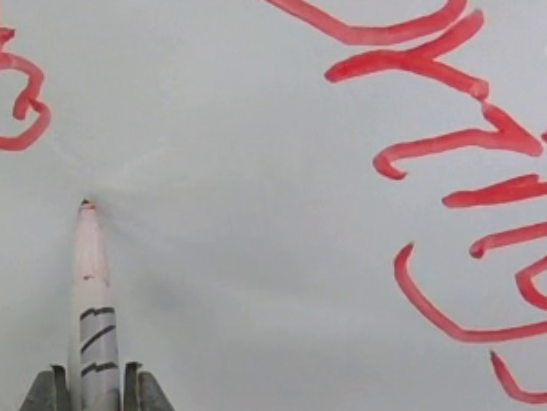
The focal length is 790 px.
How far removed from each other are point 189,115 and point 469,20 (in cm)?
5.9

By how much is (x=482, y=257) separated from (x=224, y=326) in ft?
0.210

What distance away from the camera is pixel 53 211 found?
0.635ft

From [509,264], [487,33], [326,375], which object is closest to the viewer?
[487,33]

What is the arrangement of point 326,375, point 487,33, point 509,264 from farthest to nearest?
point 326,375, point 509,264, point 487,33

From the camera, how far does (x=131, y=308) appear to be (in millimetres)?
206

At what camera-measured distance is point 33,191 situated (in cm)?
19.1

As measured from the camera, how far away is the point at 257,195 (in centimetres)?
18.7

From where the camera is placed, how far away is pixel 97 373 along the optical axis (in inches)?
4.93

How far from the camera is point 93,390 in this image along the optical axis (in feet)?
0.387

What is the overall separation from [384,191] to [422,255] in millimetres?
19

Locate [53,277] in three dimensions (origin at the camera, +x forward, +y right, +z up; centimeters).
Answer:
(20.4, -5.9, -1.9)

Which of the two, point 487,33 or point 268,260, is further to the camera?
point 268,260

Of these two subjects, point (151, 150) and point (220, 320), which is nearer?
point (151, 150)

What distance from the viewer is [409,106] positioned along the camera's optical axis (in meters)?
0.174

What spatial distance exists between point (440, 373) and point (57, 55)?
0.122 m

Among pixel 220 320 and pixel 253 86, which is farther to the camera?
pixel 220 320

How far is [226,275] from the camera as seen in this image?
0.650 feet

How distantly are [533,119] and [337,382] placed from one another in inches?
3.20

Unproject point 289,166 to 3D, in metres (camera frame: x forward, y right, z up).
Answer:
(0.183, 0.003, 0.008)

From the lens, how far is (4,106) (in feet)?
0.593

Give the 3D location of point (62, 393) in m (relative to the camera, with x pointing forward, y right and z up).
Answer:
(0.115, -0.032, -0.029)

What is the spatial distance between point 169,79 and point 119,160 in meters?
0.024
